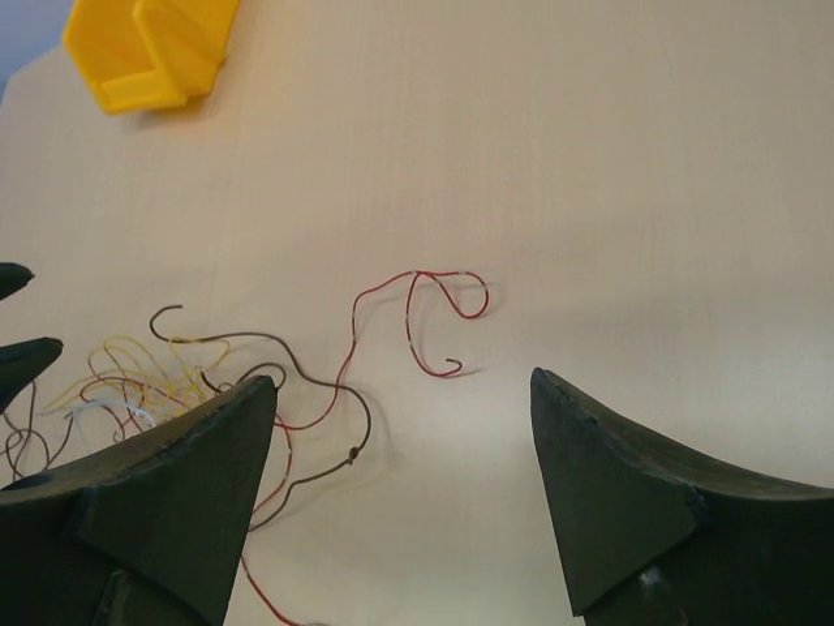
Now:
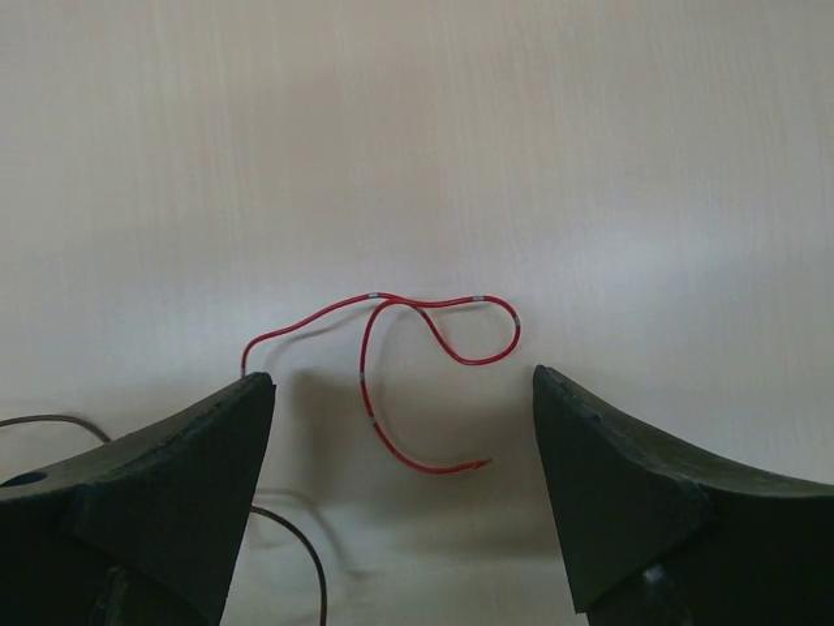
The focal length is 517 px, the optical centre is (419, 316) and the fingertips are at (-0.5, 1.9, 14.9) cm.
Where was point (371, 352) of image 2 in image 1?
[416, 311]
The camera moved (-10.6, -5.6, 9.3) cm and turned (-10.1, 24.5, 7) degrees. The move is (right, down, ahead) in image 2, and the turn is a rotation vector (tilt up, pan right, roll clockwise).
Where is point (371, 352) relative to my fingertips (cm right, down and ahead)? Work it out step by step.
Same point in image 1: (416, 311)
Lens distortion: small
Without the rotation = (416, 311) rotated by (10.1, -24.5, -7) degrees = (171, 227)
Disparity in x = 171 − 371 = -200 px
Pixels from centre = 171 − 419 = -248 px
Depth = (focal length × move right − pixels from centre × move ahead) / disparity = (517 × (-10.6) − (-248) × 9.3) / (-200) = (-5480.2 − (-2306.4)) / (-200) = -3173.8 / (-200) = 15.9 cm
Right of the camera = (x − centre x) × depth / focal length = (371 − 419) × 15.9 / 517 = -1.5 cm
Down from the camera = (y − centre y) × depth / focal length = (352 − 316) × 15.9 / 517 = 1.1 cm
Offset = (right, down, depth) − fingertips = (-1.5, 1.1, 15.9) − (-0.5, 1.9, 14.9) = (-1.0, -0.8, 1.0) cm
Would closing now pinch that exact spot? maybe
